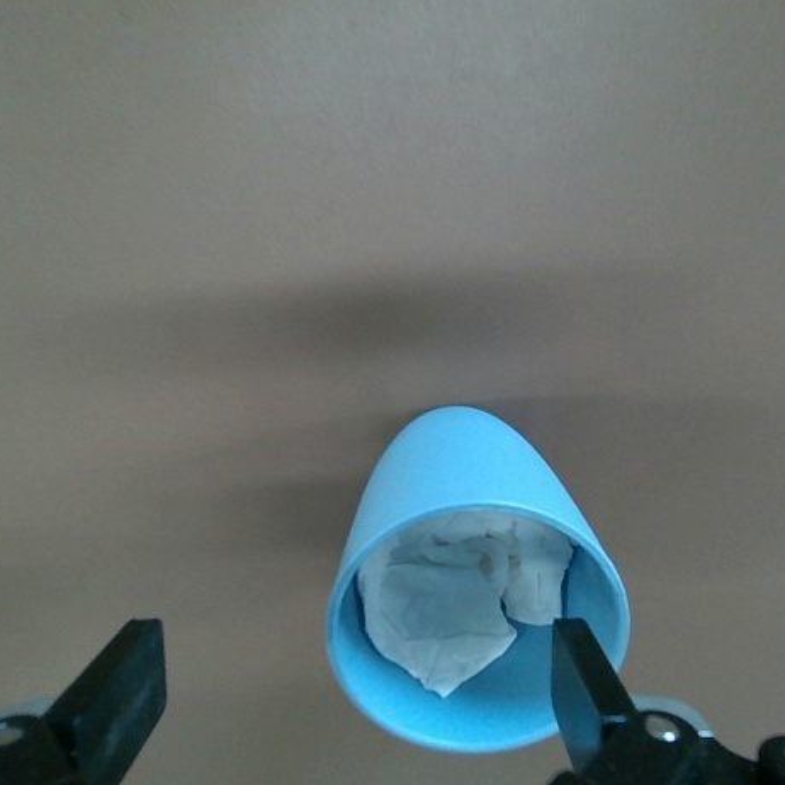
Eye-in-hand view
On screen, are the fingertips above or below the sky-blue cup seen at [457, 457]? Below.
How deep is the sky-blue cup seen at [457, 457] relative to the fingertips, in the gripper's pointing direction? 3.7 centimeters.
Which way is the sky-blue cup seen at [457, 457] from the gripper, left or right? Right.
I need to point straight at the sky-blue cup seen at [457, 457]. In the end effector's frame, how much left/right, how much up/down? Right by 2.7 centimeters, up by 3.7 centimeters.
